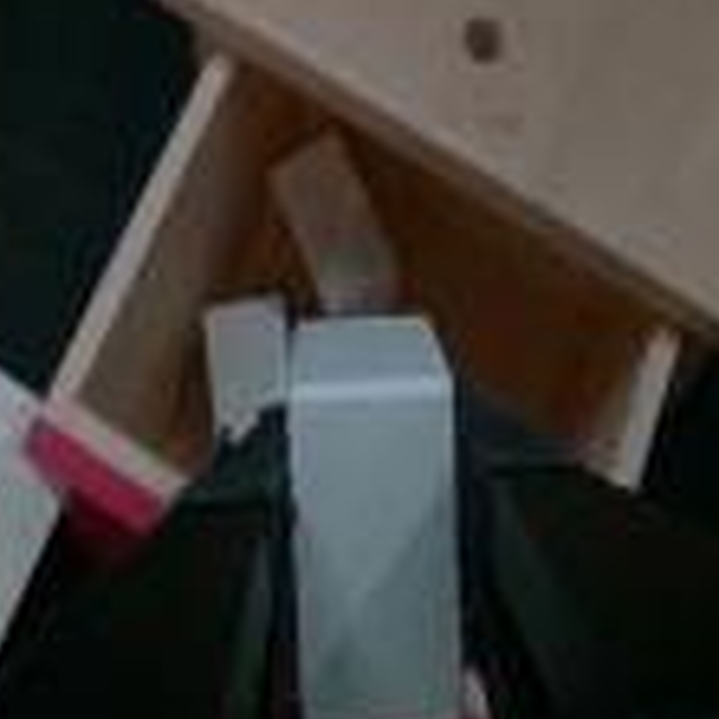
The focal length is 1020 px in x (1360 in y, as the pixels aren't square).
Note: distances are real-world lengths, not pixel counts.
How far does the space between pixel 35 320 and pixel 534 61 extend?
0.176m

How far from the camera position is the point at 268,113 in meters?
0.285

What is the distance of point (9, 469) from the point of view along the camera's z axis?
0.274 meters

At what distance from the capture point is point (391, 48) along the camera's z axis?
229 millimetres

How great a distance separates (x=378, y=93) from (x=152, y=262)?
2.33 inches

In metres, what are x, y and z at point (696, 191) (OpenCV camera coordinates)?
(0.073, -0.028, 0.224)

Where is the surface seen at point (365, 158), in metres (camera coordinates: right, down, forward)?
(0.002, -0.046, 0.314)

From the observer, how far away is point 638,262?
0.218 m

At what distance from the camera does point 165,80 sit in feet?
1.161

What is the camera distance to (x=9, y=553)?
266 millimetres

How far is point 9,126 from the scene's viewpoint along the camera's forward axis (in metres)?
0.344

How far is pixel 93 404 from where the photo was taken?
0.743 feet

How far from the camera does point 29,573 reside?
0.265 m

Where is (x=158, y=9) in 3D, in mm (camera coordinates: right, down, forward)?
(-73, -95, 363)
